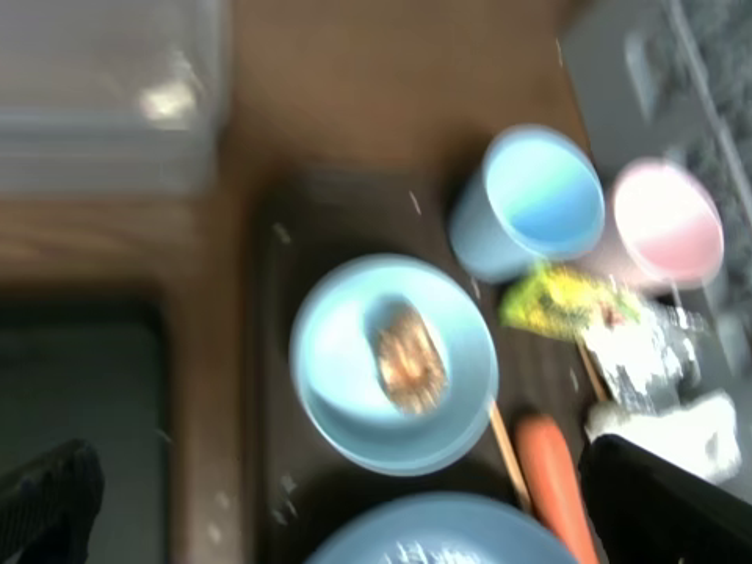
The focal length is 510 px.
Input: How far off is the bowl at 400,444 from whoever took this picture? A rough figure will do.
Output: Roughly 30 centimetres.
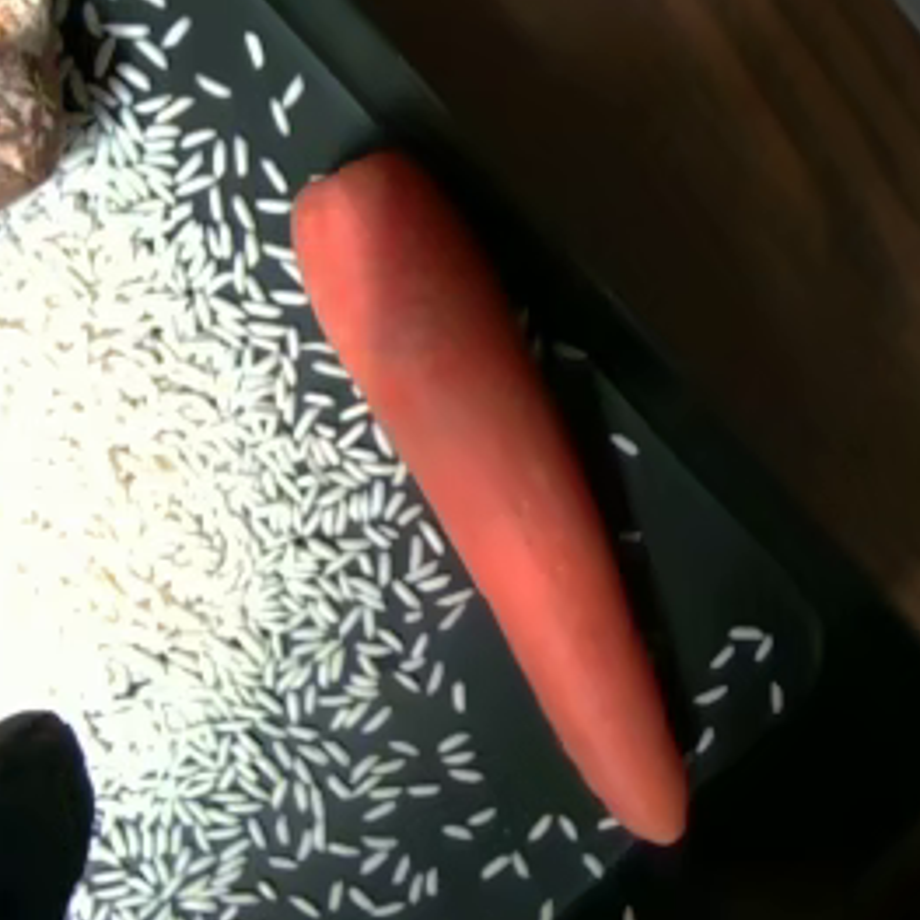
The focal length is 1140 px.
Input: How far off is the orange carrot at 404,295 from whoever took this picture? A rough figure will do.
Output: Roughly 18 centimetres.
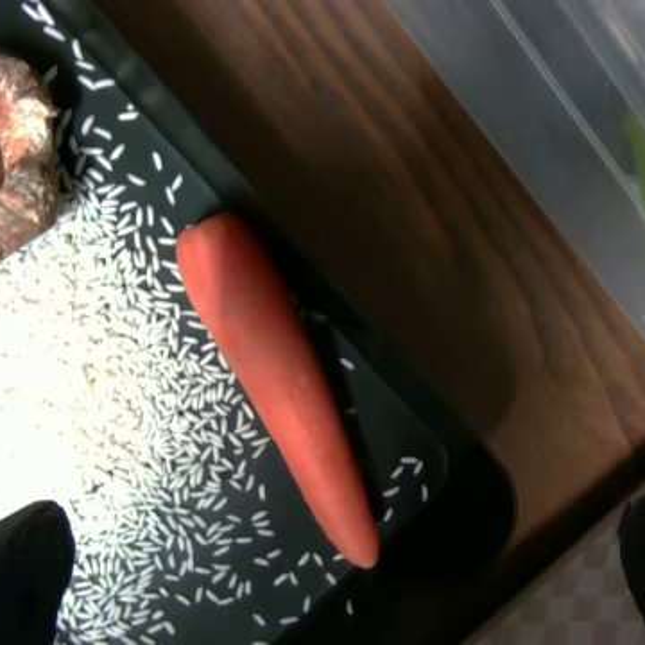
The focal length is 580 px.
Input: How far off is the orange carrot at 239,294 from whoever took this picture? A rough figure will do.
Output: Roughly 18 centimetres.
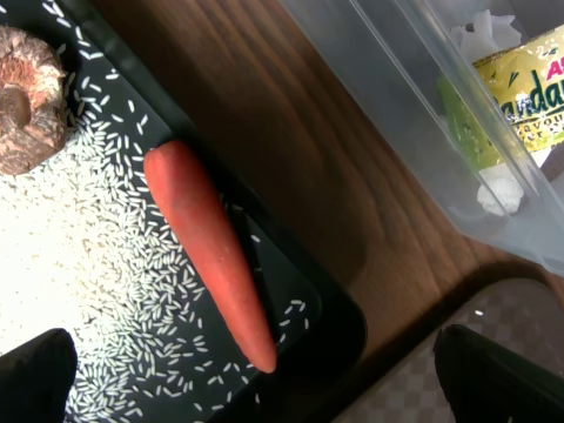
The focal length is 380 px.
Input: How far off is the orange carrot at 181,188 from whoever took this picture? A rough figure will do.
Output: Roughly 18 centimetres.
